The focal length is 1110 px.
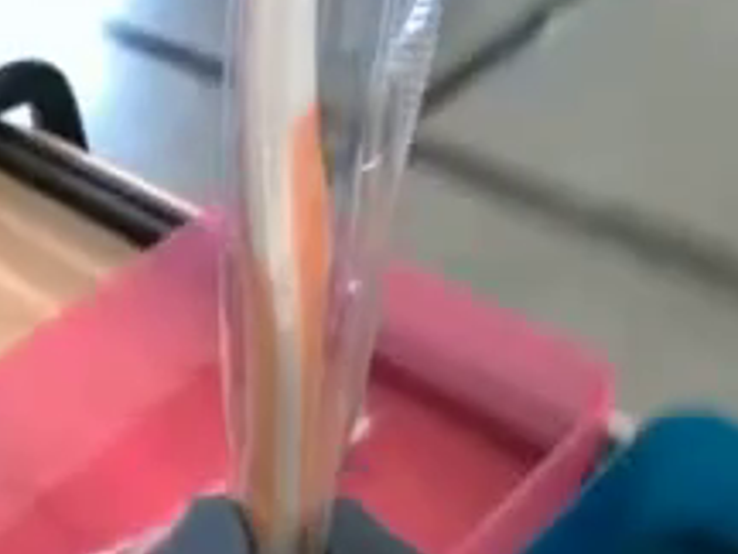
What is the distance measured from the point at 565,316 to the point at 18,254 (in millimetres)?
1317

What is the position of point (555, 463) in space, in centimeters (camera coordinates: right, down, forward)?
(5.7, 5.9, 35.9)

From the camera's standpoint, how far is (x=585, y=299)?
181.8 cm

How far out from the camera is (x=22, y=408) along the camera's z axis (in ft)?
1.363

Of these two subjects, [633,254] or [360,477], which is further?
[633,254]

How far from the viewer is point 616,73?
231.8 centimetres

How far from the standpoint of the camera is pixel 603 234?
193.8 centimetres

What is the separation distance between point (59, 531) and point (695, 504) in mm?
232

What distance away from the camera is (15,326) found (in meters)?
0.517

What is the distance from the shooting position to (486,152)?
7.021 feet

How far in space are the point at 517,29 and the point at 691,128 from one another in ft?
1.600

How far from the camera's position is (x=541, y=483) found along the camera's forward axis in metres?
0.354

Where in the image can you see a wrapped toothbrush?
(285, 172)

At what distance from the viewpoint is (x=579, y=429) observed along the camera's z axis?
0.374 metres

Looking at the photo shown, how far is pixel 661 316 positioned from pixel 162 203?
1331 millimetres

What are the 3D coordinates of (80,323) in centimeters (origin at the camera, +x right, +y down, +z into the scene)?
(-11.4, 1.8, 42.8)
